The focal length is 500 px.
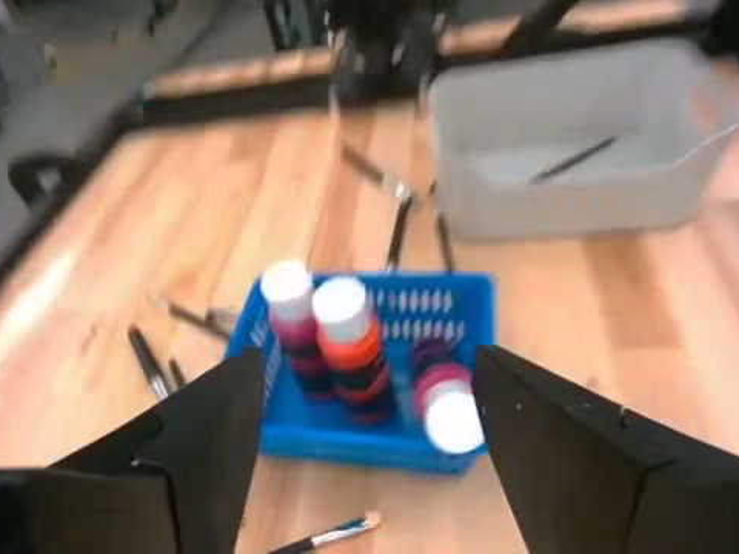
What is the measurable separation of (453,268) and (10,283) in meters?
0.434

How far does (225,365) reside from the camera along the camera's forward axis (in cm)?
9.2

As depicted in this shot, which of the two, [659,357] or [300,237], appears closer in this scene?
[659,357]

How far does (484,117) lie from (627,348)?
24.3 centimetres

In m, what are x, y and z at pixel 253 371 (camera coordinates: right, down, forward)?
(-0.021, 0.017, 0.090)

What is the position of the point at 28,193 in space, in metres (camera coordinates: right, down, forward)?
(-0.435, -0.107, 0.600)

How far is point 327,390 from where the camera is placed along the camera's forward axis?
31.1 centimetres

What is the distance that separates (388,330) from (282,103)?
0.404 metres

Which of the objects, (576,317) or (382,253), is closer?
(576,317)

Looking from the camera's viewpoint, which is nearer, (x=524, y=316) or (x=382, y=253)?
(x=524, y=316)

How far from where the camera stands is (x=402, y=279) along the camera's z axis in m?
0.315

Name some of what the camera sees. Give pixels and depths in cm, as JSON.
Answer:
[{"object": "grey tray", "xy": [575, 130], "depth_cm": 46.6}]

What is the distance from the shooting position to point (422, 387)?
0.820ft

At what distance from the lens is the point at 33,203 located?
1.973 feet

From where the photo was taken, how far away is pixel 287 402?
12.88 inches

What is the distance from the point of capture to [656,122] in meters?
0.439

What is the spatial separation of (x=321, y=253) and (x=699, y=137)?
29.8 centimetres

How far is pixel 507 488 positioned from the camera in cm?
9.3
